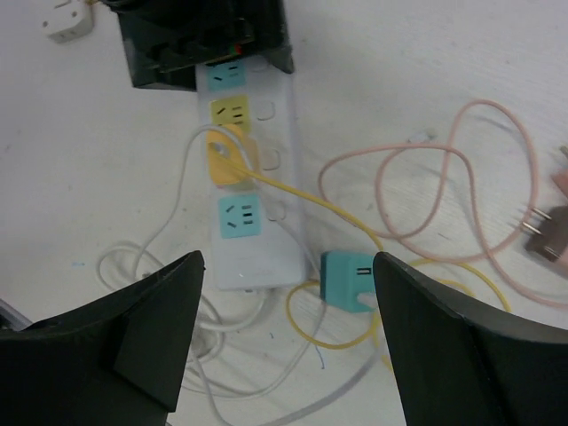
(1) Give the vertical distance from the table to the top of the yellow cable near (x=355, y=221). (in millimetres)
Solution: 65 mm.
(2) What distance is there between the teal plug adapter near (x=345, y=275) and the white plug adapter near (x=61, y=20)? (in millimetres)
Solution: 378 mm.
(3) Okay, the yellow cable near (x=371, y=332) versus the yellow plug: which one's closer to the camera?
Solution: The yellow plug.
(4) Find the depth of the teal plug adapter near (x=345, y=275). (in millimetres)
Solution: 258 mm.
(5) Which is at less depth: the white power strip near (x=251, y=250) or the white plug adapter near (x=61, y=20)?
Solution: The white power strip.
